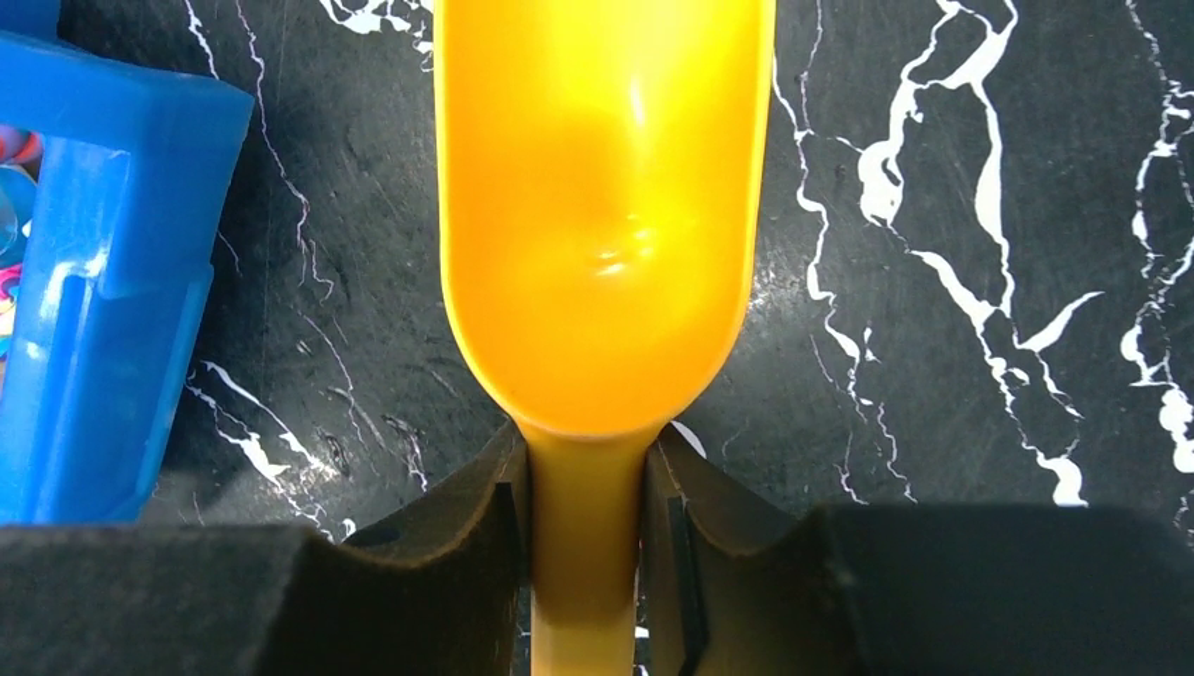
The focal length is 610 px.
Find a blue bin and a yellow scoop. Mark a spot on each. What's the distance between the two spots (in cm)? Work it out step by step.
Blue bin: pixel (142, 127), depth ≈ 10.4 cm
Yellow scoop: pixel (603, 95), depth ≈ 12.2 cm
Gap in the image plane ≈ 8.1 cm
Depth gap = 12.2 − 10.4 = 1.8 cm
Distance = √(gap in the image plane² + depth gap²) = √(8.1² + 1.8²) = 8.3 cm
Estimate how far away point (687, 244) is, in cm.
12.5
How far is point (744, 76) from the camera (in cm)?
11.0
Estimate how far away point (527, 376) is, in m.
0.120
